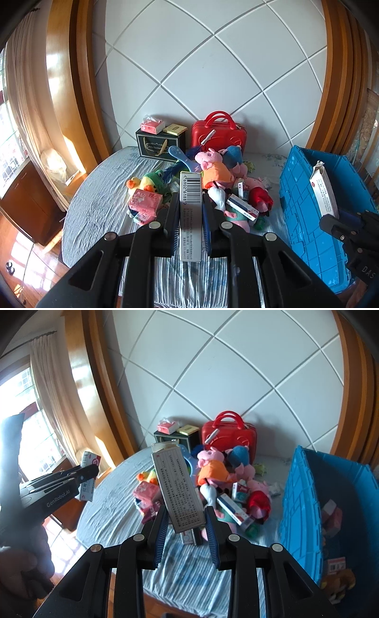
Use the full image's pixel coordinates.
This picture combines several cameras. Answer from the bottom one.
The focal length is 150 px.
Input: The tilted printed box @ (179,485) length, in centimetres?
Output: About 8.1 centimetres
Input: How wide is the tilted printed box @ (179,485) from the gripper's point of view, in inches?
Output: About 1.1 inches
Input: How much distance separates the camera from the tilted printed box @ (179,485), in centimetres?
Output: About 12.3 centimetres
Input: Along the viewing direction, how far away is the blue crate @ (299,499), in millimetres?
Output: About 298 millimetres
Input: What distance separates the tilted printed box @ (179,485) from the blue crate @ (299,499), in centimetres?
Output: About 35.8 centimetres
